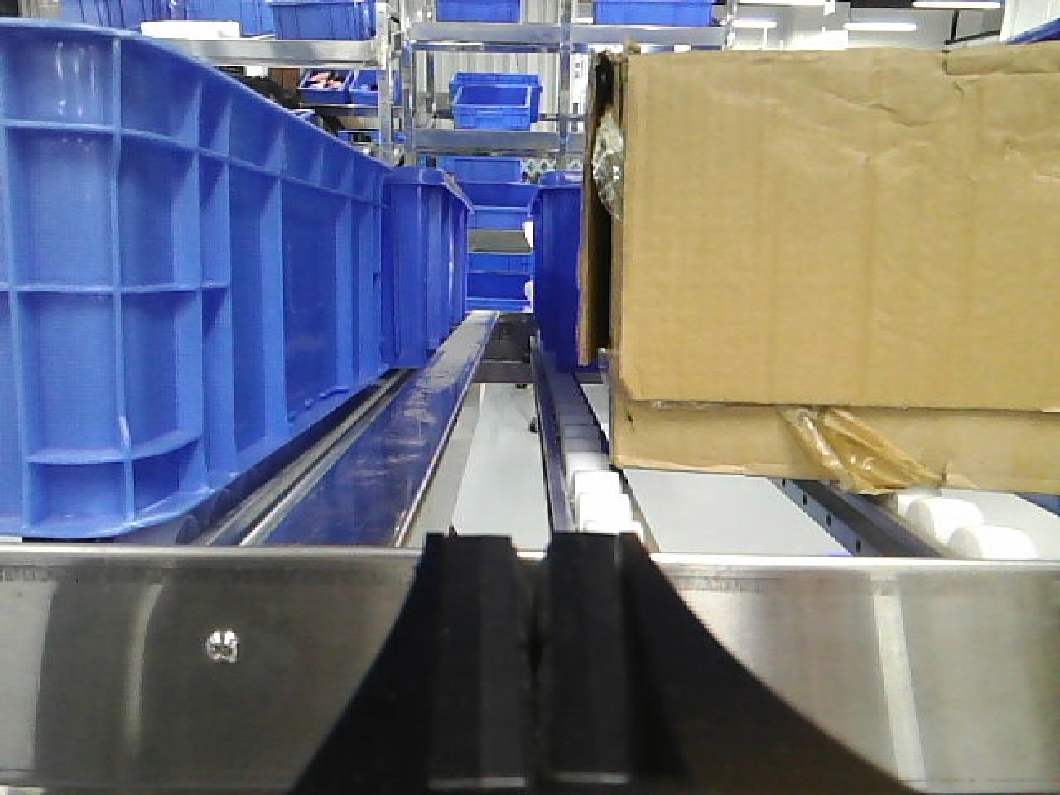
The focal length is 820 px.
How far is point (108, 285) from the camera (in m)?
0.268
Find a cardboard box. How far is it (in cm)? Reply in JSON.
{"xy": [828, 249], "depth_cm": 36.7}
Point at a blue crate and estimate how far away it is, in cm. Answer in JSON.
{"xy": [168, 282], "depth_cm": 29.0}
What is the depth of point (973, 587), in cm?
23.9
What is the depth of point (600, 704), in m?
0.081
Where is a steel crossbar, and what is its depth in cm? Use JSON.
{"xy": [201, 664], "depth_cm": 22.9}
